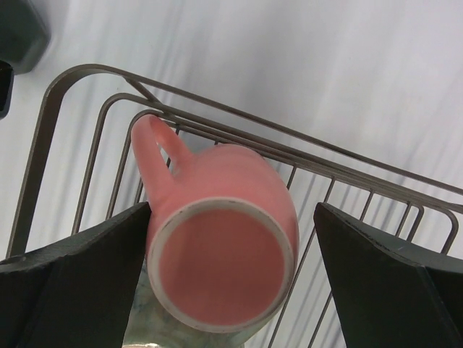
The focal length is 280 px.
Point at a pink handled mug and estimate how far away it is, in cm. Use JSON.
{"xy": [222, 241], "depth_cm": 10.8}
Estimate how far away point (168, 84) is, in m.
0.221
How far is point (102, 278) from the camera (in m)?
0.096
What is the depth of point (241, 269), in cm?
11.0
